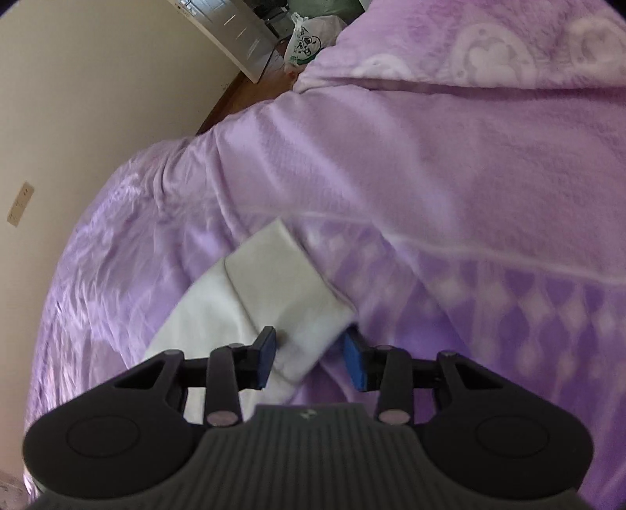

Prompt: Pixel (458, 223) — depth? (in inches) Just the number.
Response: 5.4

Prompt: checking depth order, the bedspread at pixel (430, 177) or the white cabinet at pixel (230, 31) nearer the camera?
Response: bedspread

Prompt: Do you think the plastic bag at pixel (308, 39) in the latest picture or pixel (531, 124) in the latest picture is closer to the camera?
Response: pixel (531, 124) in the latest picture

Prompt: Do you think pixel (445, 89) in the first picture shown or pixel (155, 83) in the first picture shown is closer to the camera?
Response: pixel (445, 89) in the first picture shown

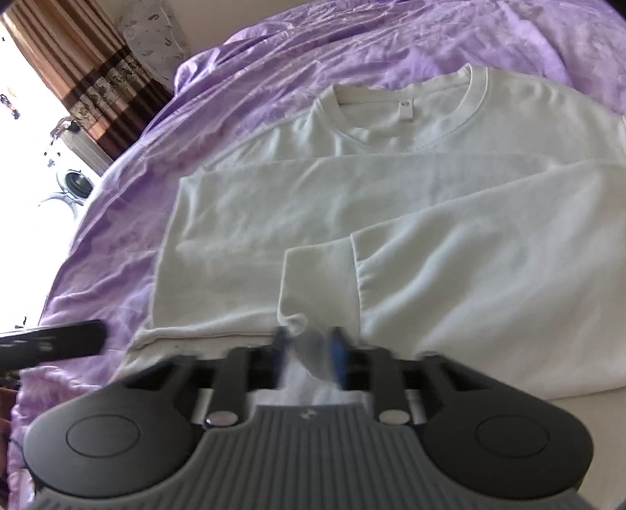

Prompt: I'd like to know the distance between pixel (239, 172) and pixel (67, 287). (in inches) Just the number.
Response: 13.2

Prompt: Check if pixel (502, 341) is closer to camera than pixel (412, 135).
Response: Yes

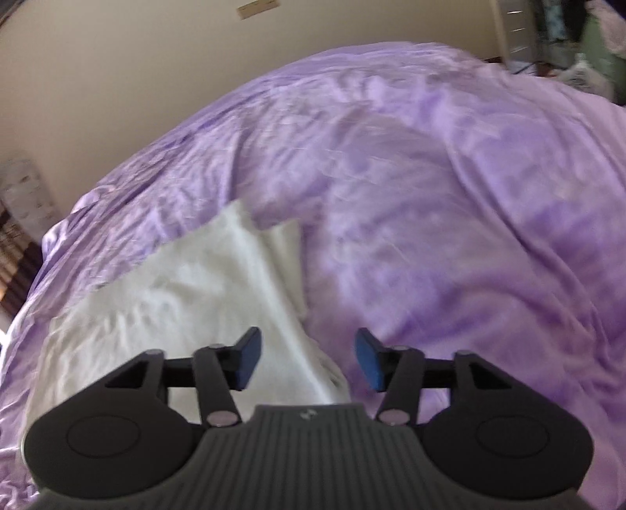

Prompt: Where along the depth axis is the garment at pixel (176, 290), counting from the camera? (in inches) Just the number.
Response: 13.3

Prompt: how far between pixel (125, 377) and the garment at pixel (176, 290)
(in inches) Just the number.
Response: 11.3

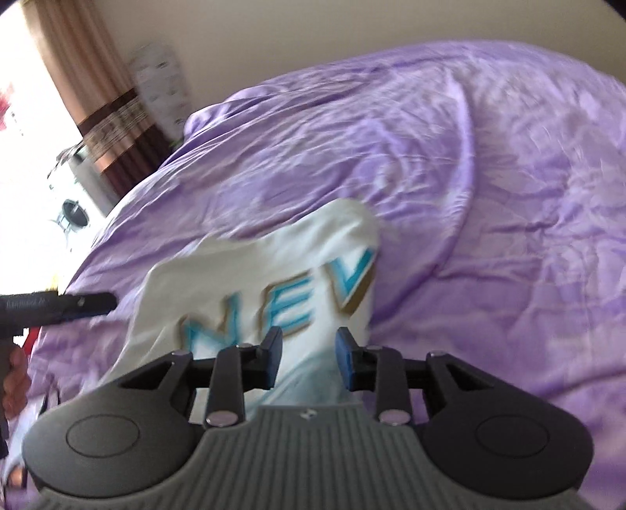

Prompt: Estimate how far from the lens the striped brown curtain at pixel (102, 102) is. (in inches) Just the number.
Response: 46.0

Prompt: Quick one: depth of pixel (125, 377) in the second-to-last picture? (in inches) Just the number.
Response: 2.8

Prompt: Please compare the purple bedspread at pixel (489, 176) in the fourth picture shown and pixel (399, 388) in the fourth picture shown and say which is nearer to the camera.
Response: pixel (399, 388) in the fourth picture shown

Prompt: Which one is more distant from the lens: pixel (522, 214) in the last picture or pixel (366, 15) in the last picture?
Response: pixel (366, 15) in the last picture

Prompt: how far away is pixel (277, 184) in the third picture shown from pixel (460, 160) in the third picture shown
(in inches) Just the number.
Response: 9.5

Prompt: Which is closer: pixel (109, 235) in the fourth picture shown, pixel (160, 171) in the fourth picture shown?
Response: pixel (109, 235) in the fourth picture shown

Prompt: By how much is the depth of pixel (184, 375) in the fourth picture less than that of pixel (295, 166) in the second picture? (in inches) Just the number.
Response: 7.4

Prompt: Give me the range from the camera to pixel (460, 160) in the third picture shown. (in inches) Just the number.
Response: 10.7

